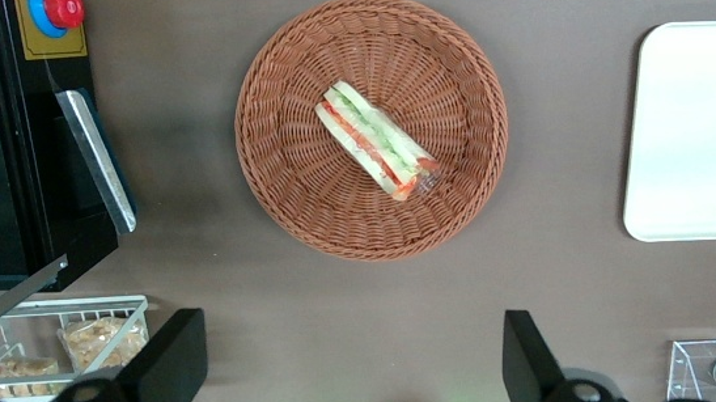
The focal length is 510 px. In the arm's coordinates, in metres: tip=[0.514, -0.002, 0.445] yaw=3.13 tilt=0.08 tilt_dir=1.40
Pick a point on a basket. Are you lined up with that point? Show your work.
Basket: at (300, 207)
Spot straight below the gripper: (386, 118)
Error right in the picture ≈ -0.104 m
Error up in the picture ≈ -0.112 m
Picture right, in the arm's axes = (cos(yaw), sin(yaw)) = (cos(3.13), sin(3.13)) = (-1.000, 0.012)
Picture up, in the arm's axes = (-sin(yaw), cos(yaw)) = (-0.012, -1.000)
Move = error right * picture right + error up * picture up = -0.104 * (-1.000, 0.012) + (-0.112) * (-0.012, -1.000) = (0.105, 0.111) m
New position = tip + move = (0.514, -0.002) + (0.105, 0.111) = (0.619, 0.109) m
Distance to move = sqrt(0.105^2 + 0.111^2) = 0.153 m
Lined up (within 0.02 m)? 0.153 >= 0.02, so no
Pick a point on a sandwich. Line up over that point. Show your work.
Sandwich: at (372, 142)
Spot straight below the gripper: (386, 118)
Error right in the picture ≈ -0.015 m
Error up in the picture ≈ -0.020 m
Picture right, in the arm's axes = (cos(yaw), sin(yaw)) = (cos(3.13), sin(3.13)) = (-1.000, 0.012)
Picture up, in the arm's axes = (-sin(yaw), cos(yaw)) = (-0.012, -1.000)
Move = error right * picture right + error up * picture up = -0.015 * (-1.000, 0.012) + (-0.020) * (-0.012, -1.000) = (0.015, 0.020) m
New position = tip + move = (0.514, -0.002) + (0.015, 0.020) = (0.529, 0.018) m
Distance to move = sqrt(0.015^2 + 0.020^2) = 0.025 m
Lined up before moving (within 0.02 m)? 0.025 >= 0.02, so no
